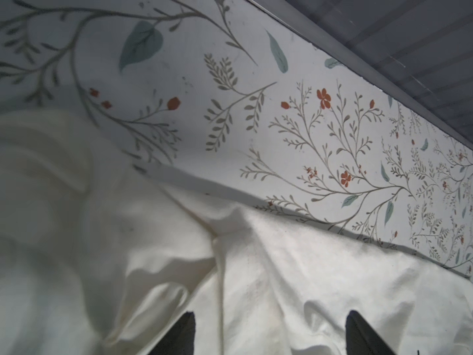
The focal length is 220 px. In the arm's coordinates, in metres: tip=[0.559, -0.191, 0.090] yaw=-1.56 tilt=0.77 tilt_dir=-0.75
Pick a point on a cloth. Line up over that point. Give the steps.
Cloth: at (90, 250)
Going straight down, the gripper lands at: (225, 294)
Error right in the picture ~ -0.066 m
Error up in the picture ~ 0.028 m
Picture right, in the arm's axes = (cos(yaw), sin(yaw)) = (cos(-1.56), sin(-1.56)) = (0.011, -1.000)
Picture up, in the arm's axes = (-sin(yaw), cos(yaw)) = (1.000, 0.011)
Move = error right * picture right + error up * picture up = -0.066 * (0.011, -1.000) + 0.028 * (1.000, 0.011) = (0.027, 0.066) m
Goal = tip + move = (0.559, -0.191) + (0.027, 0.066) = (0.586, -0.125) m
Length of the move = sqrt(0.027**2 + 0.066**2) = 0.071 m
Lined up before the move (within 0.02 m)? 0.071 >= 0.02, so no
